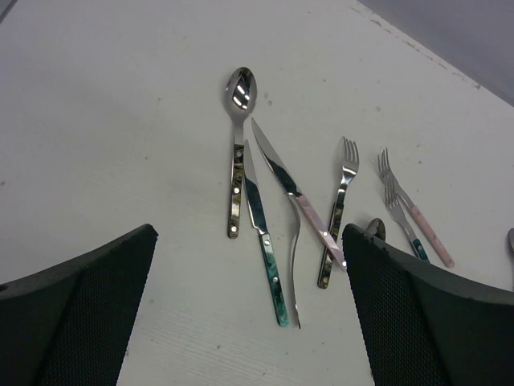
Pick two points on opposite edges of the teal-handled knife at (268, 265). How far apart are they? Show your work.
True size ≈ 20.7 cm
Edges: (244, 161), (283, 326)
Size in the image = √((283 − 244)² + (326 − 161)²) = 170 px
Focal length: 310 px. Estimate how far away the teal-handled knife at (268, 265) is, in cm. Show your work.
Distance from the camera = focal length × true size ÷ size in the image = 310 × 20.7 ÷ 170 = 37.7 cm
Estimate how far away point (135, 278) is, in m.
0.129
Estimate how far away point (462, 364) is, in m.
0.064
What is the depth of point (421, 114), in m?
0.511
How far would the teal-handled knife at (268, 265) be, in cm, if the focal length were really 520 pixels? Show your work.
Distance from the camera = focal length × true size ÷ size in the image = 520 × 20.7 ÷ 170 = 63.3 cm
